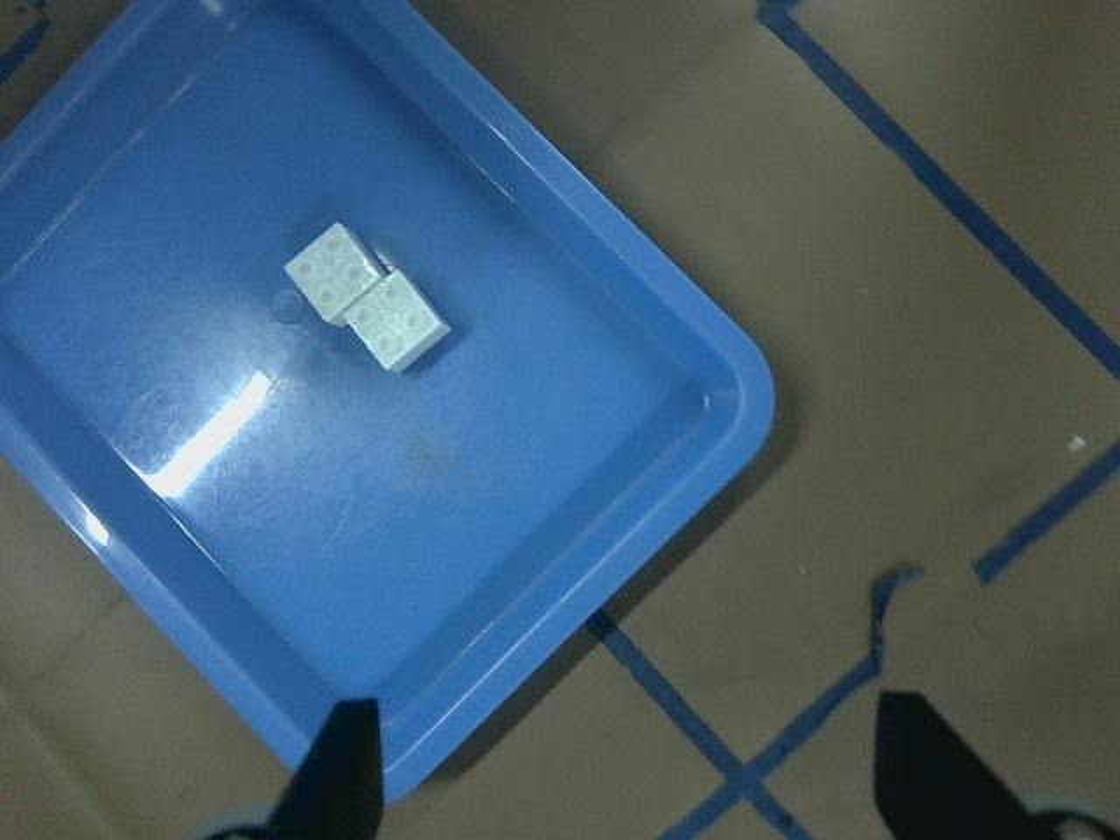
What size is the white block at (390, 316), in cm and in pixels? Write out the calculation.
True size ≈ 3.5 cm
Endpoints: (369, 291), (421, 353)
Size in pixels = √((421 - 369)² + (353 - 291)²) = 81 px
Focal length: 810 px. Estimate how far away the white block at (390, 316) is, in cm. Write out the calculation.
Depth = focal length × true size / size in pixels = 810 × 3.5 / 81 = 35.0 cm
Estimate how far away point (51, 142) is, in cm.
35.6
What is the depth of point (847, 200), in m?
0.354
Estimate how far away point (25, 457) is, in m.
0.349
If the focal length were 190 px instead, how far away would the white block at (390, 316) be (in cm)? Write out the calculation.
Depth = focal length × true size / size in pixels = 190 × 3.5 / 81 = 8.2 cm
